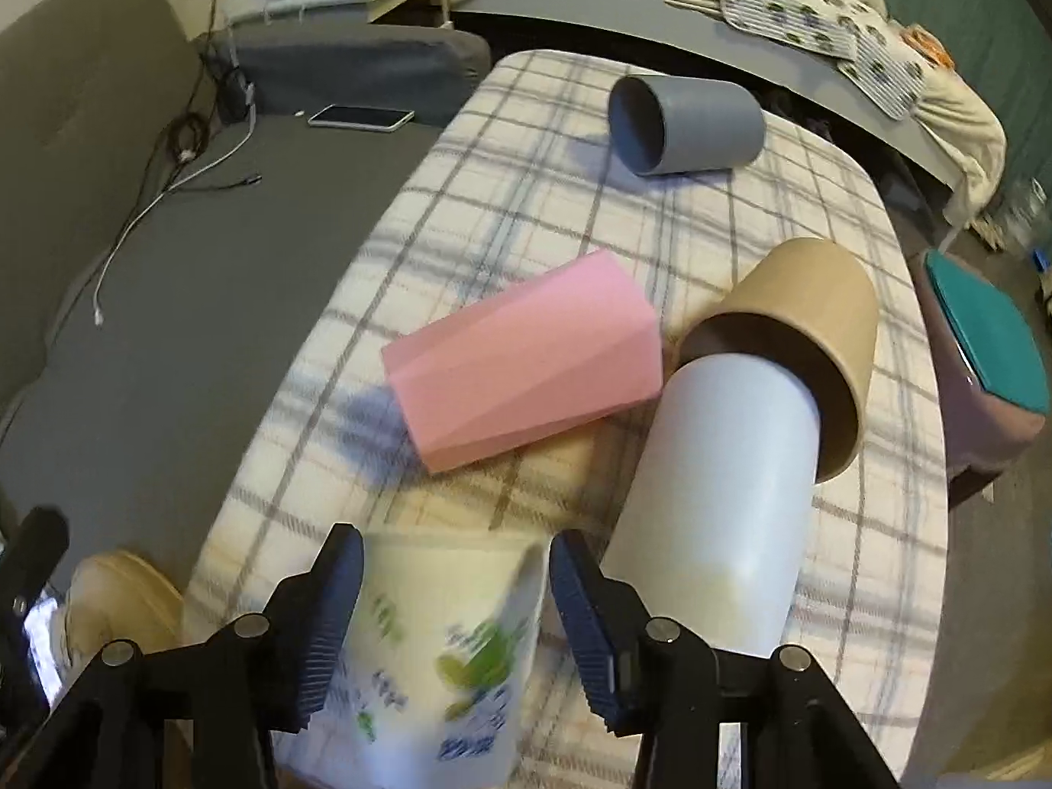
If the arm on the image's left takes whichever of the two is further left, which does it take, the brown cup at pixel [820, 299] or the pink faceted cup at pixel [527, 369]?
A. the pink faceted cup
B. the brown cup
A
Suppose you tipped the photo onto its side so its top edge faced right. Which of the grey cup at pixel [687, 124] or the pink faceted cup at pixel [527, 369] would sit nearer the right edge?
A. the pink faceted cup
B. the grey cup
B
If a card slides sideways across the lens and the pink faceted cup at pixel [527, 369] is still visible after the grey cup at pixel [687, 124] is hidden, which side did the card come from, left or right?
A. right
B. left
A
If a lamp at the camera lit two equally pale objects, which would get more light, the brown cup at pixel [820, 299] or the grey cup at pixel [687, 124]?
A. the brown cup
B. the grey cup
A
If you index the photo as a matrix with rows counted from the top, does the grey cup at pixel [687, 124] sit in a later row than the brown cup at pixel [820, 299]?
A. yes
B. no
B
